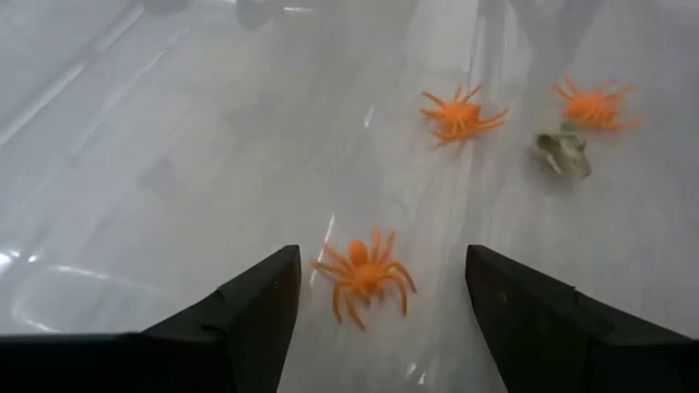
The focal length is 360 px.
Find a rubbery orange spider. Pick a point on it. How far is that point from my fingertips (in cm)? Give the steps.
Where the fingertips would meet: at (385, 261), depth: about 11.0 cm
Rubbery orange spider: at (363, 271), depth: about 10.9 cm
Forward = object depth - fingertip depth = 10.9 - 11.0 = -0.1 cm
Right of the fingertips: about -0.7 cm
Down from the fingertips: about 0.3 cm
Total distance = sqrt(forward^2 + right^2 + down^2) = sqrt((-0.1)^2 + (-0.7)^2 + 0.3^2) = 0.8 cm
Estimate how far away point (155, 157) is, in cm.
13.8
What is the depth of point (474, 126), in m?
0.140
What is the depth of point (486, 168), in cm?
12.9
